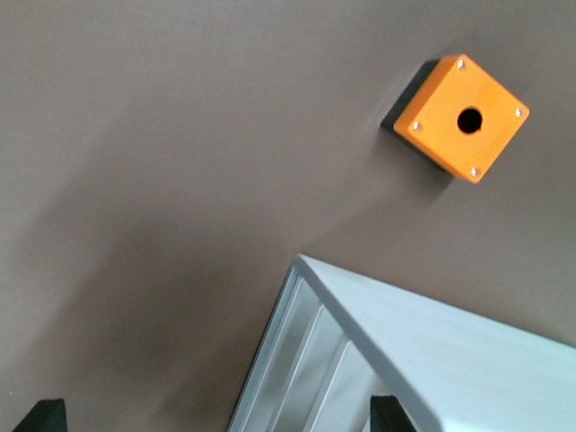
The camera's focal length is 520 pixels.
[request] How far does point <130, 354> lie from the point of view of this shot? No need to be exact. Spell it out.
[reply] Forty-seven centimetres
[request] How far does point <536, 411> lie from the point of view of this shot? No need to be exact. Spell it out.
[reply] Twenty-eight centimetres
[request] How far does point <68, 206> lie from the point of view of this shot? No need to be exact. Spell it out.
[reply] Forty-three centimetres
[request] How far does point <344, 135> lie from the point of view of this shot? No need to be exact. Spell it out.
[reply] Forty-six centimetres
